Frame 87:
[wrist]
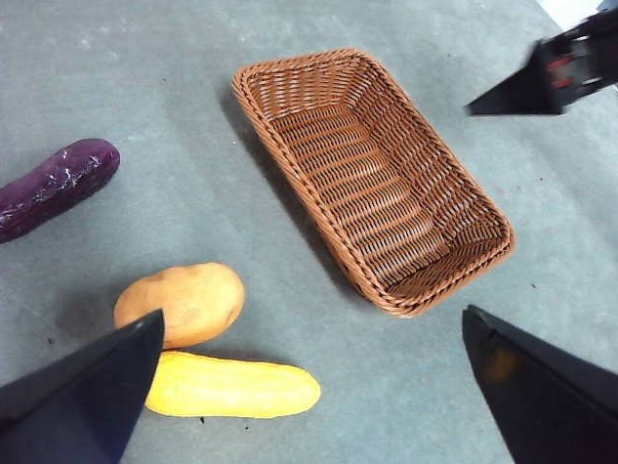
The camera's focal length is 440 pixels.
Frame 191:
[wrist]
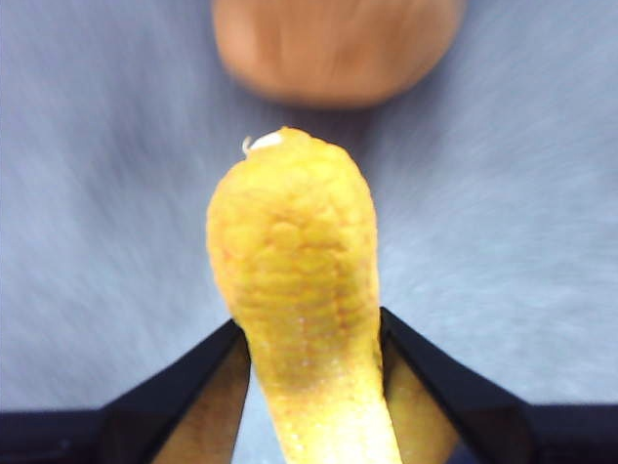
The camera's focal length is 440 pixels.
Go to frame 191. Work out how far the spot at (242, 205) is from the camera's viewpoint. It's roughly 11.6 cm from the lens.
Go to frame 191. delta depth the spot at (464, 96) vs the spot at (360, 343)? That's about 9.6 cm.
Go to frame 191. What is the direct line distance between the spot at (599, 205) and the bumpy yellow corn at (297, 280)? Around 21.0 cm, point to point.
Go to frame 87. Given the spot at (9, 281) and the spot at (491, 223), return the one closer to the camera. It's the spot at (9, 281).
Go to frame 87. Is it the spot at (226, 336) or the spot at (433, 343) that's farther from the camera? The spot at (433, 343) lies farther out.
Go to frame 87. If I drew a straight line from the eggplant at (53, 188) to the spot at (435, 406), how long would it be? 37.2 cm
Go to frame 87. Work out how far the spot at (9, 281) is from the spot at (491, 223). Around 43.4 cm, point to point.
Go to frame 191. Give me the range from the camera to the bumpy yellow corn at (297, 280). Around 11.9 cm.
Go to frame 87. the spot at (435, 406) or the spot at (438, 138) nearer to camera It's the spot at (435, 406).
